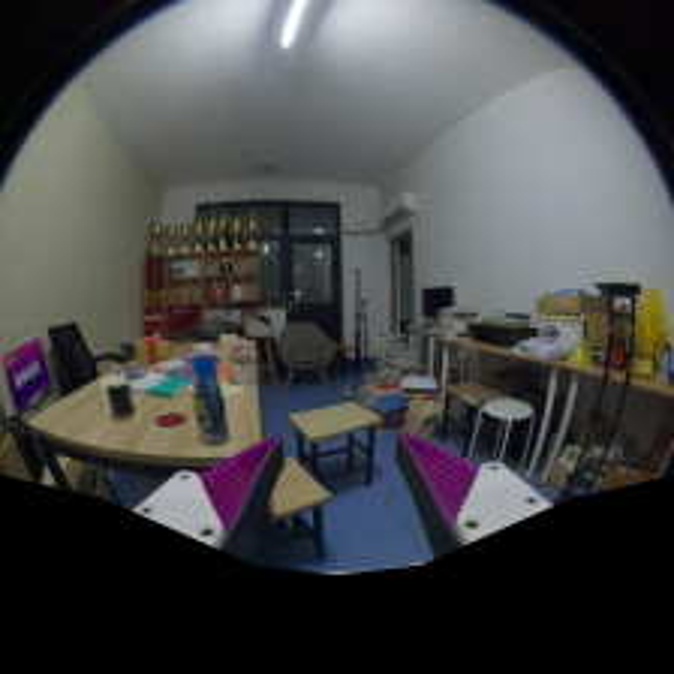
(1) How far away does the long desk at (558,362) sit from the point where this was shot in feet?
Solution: 3.3 feet
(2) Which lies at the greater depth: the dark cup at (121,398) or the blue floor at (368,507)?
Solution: the blue floor
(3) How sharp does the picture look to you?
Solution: Rather soft and low-resolution.
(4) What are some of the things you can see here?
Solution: I can see a table, a dark cup, a tall blue bottle, stools, chairs, shelves, trophies, books and a monitor.
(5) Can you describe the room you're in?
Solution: I'm in a cluttered room with a wooden table on the left and a long, crowded worktop along the right wall. Shelves with a row of gold trophies stand at the back beside dark-framed windows, and piles of books sit on the floor. My two gripper fingers are at the bottom of the view.
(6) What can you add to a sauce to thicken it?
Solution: A cornstarch and water slurry.
